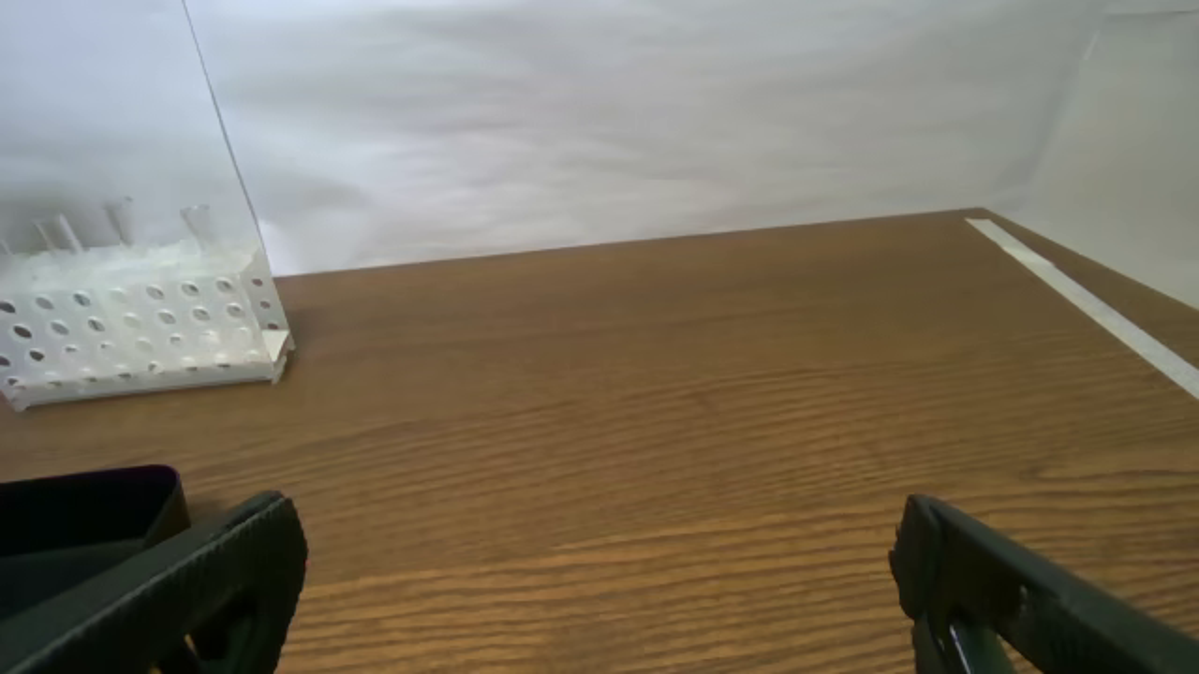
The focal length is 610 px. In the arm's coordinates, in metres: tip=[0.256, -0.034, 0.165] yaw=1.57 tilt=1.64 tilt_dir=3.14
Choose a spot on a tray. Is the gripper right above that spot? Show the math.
Tray: at (85, 510)
Spot straight below the gripper: below the image
Offset right in the image: about -0.277 m
Offset up in the image: about 0.135 m
Image right, in the arm's axes = (cos(yaw), sin(yaw)) = (cos(1.57), sin(1.57)) = (0.001, 1.000)
Image up, in the arm's axes = (-sin(yaw), cos(yaw)) = (-1.000, 0.001)
Move = offset right * image right + offset up * image up = -0.277 * (0.001, 1.000) + 0.135 * (-1.000, 0.001) = (-0.135, -0.277) m
New position = tip + move = (0.256, -0.034) + (-0.135, -0.277) = (0.121, -0.311) m
Distance to move = sqrt((-0.135)^2 + (-0.277)^2) = 0.308 m
Lined up (within 0.02 m)? 0.308 >= 0.02, so no
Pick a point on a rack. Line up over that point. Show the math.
Rack: at (139, 328)
Spot straight below the gripper: below the image
Offset right in the image: about -0.339 m
Offset up in the image: about 0.272 m
Image right, in the arm's axes = (cos(yaw), sin(yaw)) = (cos(1.57), sin(1.57)) = (0.001, 1.000)
Image up, in the arm's axes = (-sin(yaw), cos(yaw)) = (-1.000, 0.001)
Move = offset right * image right + offset up * image up = -0.339 * (0.001, 1.000) + 0.272 * (-1.000, 0.001) = (-0.272, -0.339) m
New position = tip + move = (0.256, -0.034) + (-0.272, -0.339) = (-0.016, -0.373) m
Distance to move = sqrt((-0.272)^2 + (-0.339)^2) = 0.435 m
Lined up before moving (within 0.02 m)? 0.435 >= 0.02, so no
